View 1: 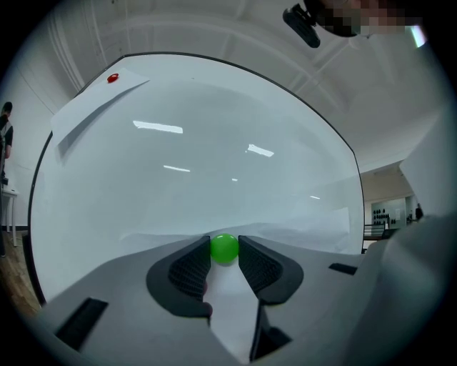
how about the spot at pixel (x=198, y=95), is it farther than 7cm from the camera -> Yes.
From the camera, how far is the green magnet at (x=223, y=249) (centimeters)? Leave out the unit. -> 10.1
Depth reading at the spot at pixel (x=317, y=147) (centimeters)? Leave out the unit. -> 22.9
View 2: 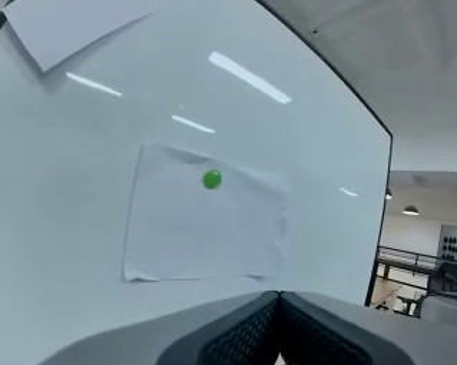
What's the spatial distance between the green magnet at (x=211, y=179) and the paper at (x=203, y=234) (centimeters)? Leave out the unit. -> 9.3
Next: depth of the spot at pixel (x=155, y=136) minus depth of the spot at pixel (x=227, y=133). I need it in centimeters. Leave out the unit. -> -5.7
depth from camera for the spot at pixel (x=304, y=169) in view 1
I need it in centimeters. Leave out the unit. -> 18.7
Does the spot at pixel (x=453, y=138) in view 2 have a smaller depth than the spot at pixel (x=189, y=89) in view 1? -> No.
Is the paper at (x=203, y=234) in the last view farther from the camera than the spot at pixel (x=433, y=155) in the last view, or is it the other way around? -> spot at pixel (x=433, y=155) in the last view
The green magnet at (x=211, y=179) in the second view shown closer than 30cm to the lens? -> No.
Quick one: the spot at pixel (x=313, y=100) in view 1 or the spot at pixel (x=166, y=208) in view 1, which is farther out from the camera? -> spot at pixel (x=313, y=100) in view 1
